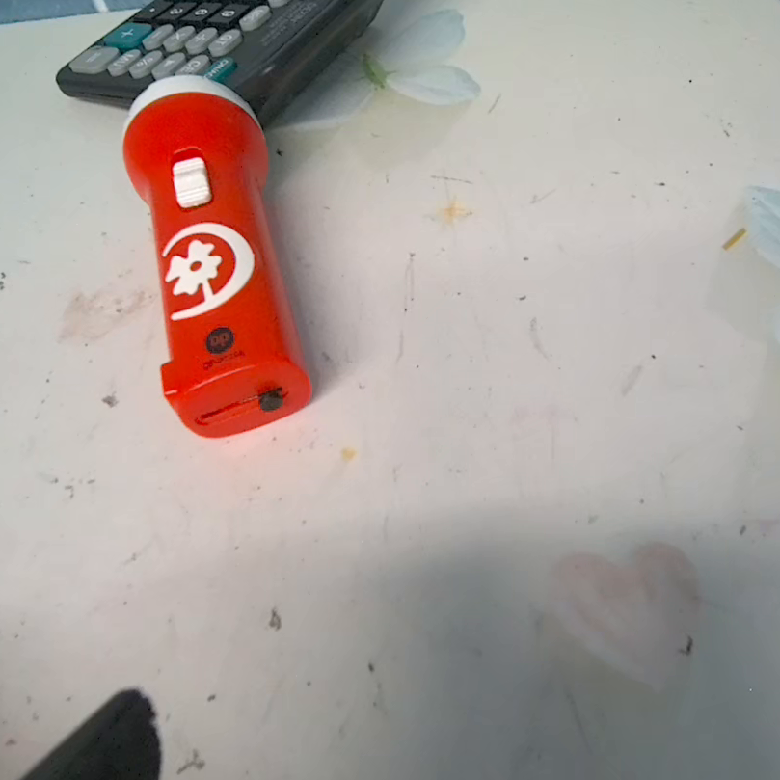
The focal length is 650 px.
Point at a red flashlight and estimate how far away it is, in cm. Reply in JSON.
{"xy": [235, 378], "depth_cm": 17.6}
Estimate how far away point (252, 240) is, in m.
0.20
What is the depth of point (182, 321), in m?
0.18
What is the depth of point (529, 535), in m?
0.17
